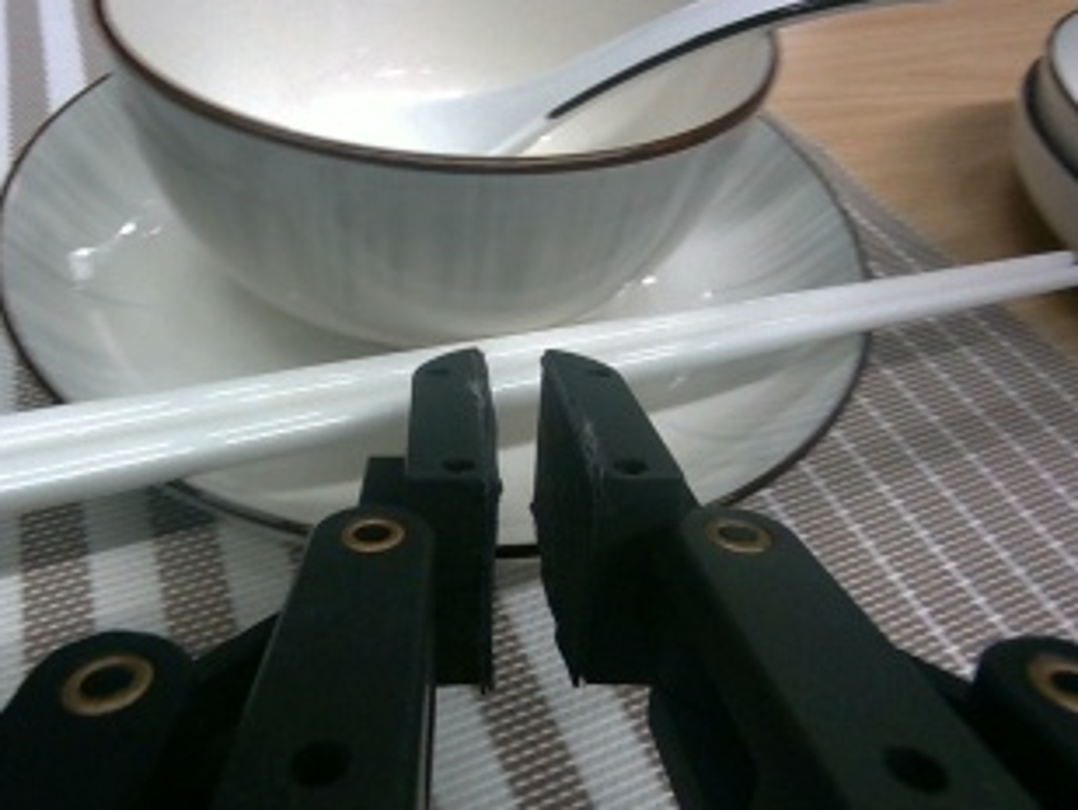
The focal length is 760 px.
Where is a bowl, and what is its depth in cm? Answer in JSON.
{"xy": [416, 246], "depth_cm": 10.5}
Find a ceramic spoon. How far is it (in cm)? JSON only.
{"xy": [493, 120], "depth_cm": 15.2}
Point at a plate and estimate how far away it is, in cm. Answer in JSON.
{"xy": [127, 319], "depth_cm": 15.8}
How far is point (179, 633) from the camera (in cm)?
12.8
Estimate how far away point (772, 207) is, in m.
0.182
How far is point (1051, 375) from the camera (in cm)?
18.5
